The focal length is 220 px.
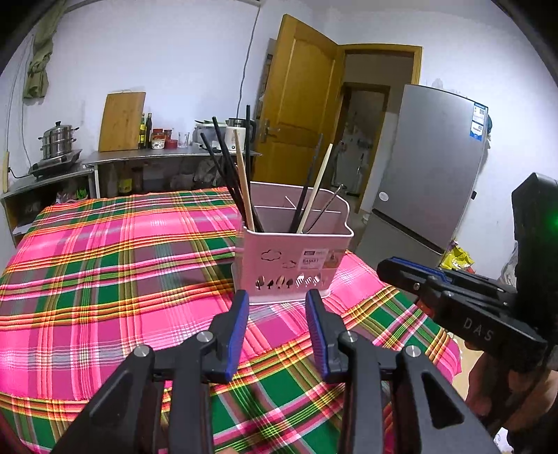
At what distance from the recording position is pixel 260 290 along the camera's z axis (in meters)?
0.281

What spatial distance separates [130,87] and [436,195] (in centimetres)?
202.2

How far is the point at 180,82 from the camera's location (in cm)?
118.3

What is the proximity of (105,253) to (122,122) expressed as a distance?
4.471 ft

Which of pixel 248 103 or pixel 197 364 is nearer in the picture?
pixel 197 364

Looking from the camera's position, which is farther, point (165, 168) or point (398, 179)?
point (165, 168)

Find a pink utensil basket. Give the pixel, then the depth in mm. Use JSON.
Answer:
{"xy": [256, 250], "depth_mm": 244}

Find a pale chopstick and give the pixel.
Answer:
(315, 188)

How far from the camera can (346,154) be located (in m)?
3.458

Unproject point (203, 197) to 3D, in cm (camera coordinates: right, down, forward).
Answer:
(-21.2, -12.6, 59.3)

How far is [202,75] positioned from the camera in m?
1.239

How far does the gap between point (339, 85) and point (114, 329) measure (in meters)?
2.296

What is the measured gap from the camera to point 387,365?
0.197 feet

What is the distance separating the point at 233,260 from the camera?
0.362 meters

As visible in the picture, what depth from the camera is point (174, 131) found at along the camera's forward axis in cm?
136.5

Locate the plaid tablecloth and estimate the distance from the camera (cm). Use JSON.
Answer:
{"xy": [122, 262], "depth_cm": 28.4}

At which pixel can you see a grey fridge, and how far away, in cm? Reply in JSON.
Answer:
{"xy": [436, 168], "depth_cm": 78.1}

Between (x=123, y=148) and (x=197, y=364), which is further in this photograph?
(x=123, y=148)

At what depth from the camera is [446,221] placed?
79.5 centimetres

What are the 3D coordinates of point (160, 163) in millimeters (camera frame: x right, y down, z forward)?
(-847, -562, 1347)

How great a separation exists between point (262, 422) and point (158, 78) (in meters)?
1.839
